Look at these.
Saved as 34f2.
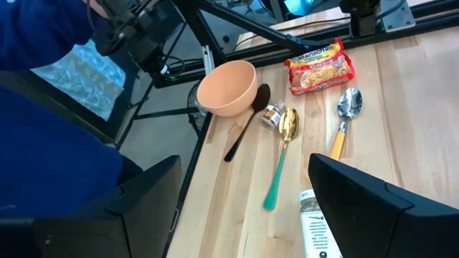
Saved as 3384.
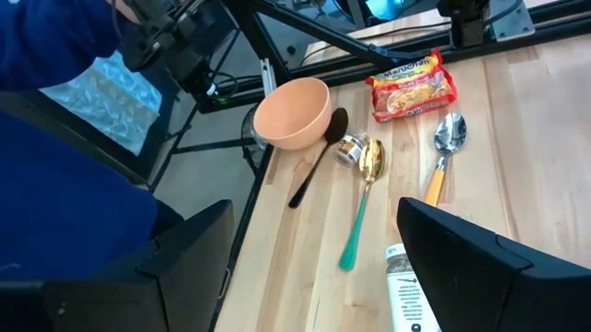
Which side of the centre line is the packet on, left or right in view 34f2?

right

